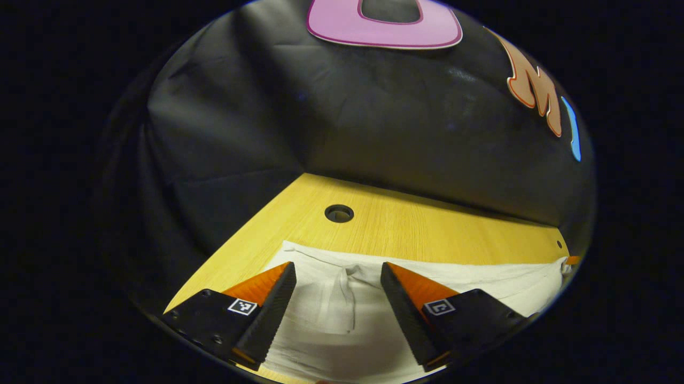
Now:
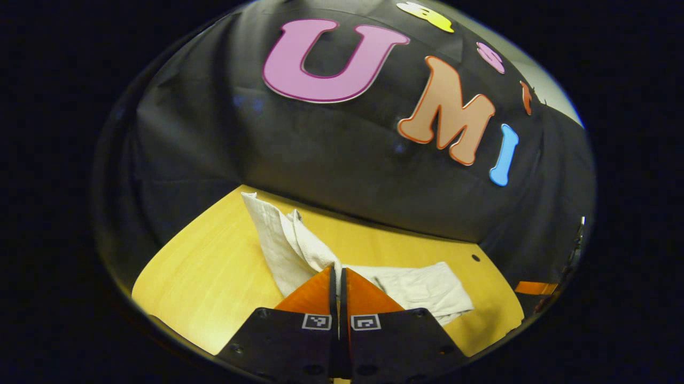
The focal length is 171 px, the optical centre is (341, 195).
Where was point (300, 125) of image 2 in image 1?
[386, 78]
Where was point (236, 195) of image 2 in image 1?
[300, 186]
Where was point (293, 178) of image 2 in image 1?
[383, 155]
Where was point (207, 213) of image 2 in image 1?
[262, 215]
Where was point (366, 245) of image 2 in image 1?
[480, 240]
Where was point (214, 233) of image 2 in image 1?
[275, 246]
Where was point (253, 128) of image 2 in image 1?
[314, 91]
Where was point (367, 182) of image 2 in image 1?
[481, 155]
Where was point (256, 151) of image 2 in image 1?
[324, 122]
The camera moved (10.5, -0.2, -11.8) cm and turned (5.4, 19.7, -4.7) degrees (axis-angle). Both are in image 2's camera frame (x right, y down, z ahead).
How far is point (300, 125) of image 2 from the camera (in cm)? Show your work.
Match in image 1: (386, 78)
Lens distortion: too large to triangulate
Depth ≈ 35.5 cm
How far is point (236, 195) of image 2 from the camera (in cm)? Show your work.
Match in image 1: (300, 186)
Lens distortion: too large to triangulate
Depth ≈ 44.8 cm
